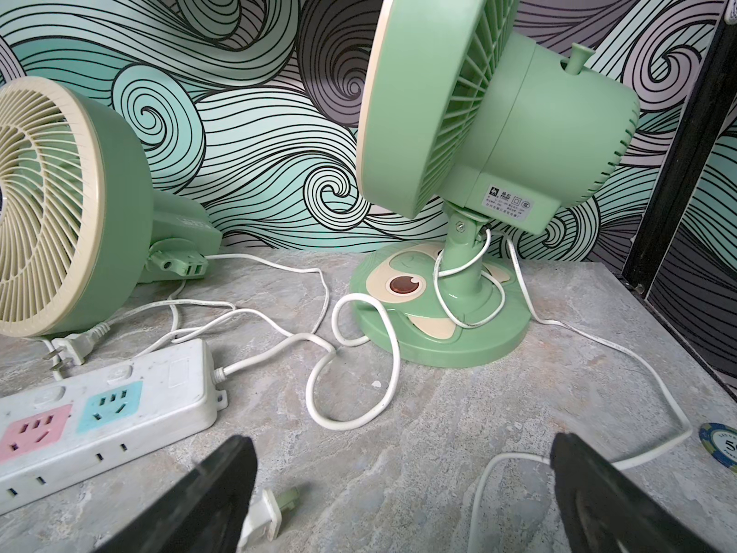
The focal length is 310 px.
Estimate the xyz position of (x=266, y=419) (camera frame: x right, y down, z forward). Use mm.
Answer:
(-87, 116, 280)

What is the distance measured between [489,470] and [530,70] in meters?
0.273

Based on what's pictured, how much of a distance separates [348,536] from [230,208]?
19.49 inches

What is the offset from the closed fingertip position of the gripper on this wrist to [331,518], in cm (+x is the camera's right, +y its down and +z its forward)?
(-3.3, 10.1, 11.6)

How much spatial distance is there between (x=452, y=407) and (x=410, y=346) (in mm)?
65

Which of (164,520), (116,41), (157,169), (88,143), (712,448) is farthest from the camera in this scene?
(157,169)

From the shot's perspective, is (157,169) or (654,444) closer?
(654,444)

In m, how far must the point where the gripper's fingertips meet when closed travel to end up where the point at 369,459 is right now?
0.169

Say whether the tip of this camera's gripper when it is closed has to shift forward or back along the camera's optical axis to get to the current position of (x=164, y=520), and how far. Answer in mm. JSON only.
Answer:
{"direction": "back", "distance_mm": 25}

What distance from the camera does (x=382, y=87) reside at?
178 millimetres

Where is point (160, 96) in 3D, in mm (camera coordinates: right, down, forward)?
(-308, -251, 490)

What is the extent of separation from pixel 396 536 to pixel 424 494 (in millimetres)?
30

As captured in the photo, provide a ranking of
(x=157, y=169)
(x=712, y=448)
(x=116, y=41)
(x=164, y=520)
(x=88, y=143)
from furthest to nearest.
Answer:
(x=157, y=169) > (x=116, y=41) > (x=88, y=143) > (x=712, y=448) > (x=164, y=520)

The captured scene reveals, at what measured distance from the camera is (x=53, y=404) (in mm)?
272

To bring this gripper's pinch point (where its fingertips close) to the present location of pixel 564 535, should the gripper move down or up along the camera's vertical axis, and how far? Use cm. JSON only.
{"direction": "down", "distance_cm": 10.5}

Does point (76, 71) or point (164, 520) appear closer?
point (164, 520)

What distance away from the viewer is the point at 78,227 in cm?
30.3

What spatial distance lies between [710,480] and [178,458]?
0.396 metres

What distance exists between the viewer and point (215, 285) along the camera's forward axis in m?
0.483

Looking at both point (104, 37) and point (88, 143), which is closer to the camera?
point (88, 143)

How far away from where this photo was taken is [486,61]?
18.4cm

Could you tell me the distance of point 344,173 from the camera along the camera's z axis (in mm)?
493

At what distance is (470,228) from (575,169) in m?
0.101

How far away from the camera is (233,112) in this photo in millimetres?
482

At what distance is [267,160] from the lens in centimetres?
50.7

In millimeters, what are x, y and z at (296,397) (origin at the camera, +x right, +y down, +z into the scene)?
(-65, 105, 297)

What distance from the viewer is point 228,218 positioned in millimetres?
567
